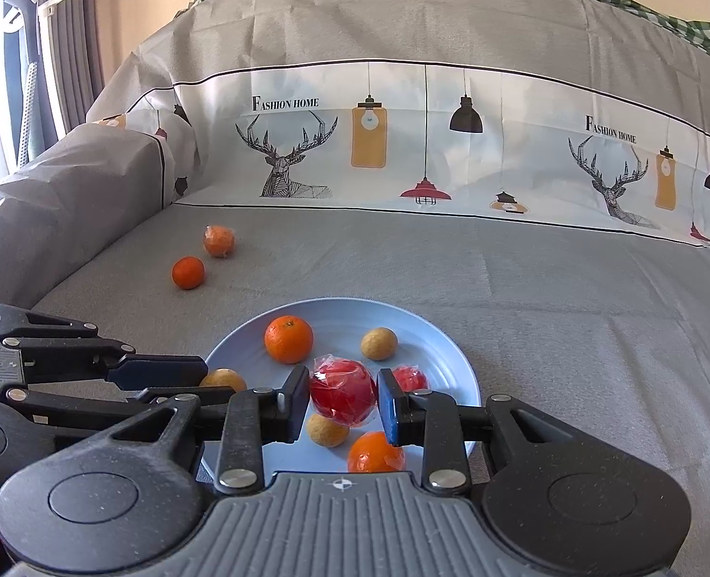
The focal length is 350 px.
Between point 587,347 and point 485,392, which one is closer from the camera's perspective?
point 485,392

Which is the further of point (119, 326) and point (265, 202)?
point (265, 202)

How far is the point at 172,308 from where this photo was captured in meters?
0.347

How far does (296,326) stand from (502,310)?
0.201m

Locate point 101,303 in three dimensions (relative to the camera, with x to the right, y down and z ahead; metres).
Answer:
(-0.303, 0.017, 0.349)

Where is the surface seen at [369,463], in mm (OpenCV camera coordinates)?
(9, 98, 183)

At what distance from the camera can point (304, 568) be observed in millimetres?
37

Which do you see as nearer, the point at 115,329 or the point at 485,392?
the point at 485,392

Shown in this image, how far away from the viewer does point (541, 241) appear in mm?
440

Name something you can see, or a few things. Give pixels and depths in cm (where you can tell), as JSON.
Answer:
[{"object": "covered armrest", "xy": [61, 196], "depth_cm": 32.7}, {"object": "deer-print cloth", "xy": [289, 163], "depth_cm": 61.2}, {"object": "plastic-wrapped red fruit", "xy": [341, 391]}, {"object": "light blue plate", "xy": [347, 313], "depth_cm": 30.9}]

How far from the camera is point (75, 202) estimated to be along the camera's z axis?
0.348 metres

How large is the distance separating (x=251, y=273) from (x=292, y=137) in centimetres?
33.4

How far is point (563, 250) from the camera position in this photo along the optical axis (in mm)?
421

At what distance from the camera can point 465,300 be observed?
347 mm

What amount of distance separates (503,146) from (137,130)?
65.1 cm

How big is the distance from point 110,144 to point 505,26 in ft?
2.272

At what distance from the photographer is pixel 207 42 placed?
1.777 ft

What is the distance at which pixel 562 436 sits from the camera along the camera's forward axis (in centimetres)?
6.9
